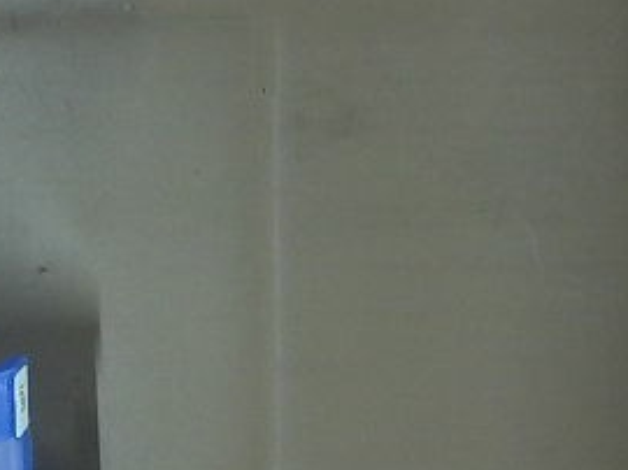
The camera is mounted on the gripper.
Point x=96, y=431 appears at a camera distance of 46 centimeters.
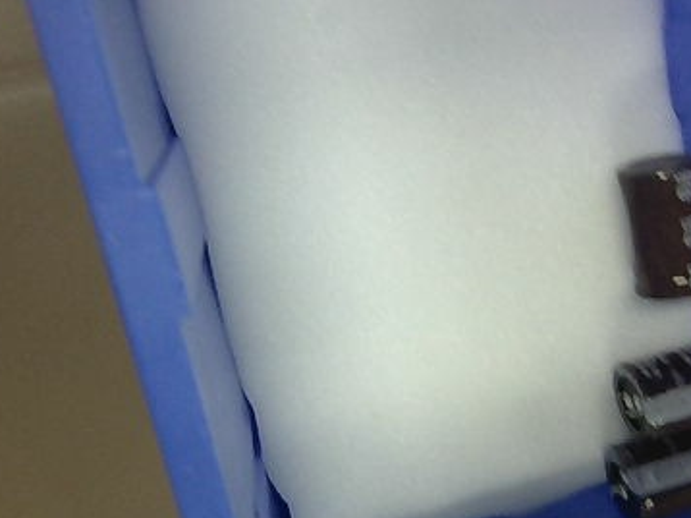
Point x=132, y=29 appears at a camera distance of 25 centimeters.
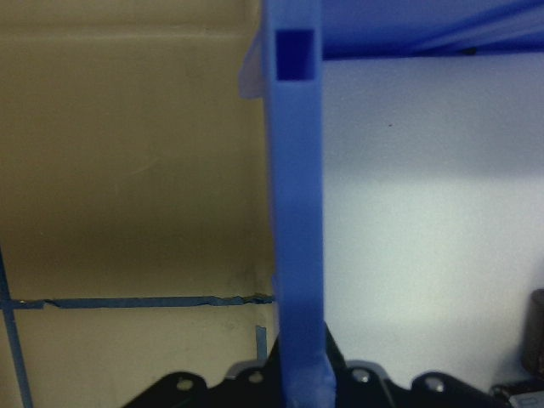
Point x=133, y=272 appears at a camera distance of 36 centimeters.
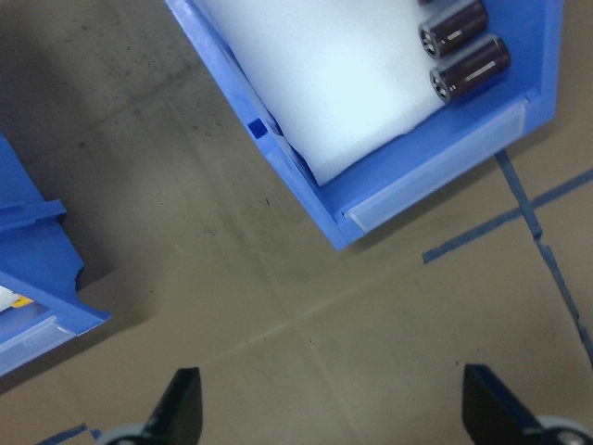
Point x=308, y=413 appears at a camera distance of 43 centimeters.
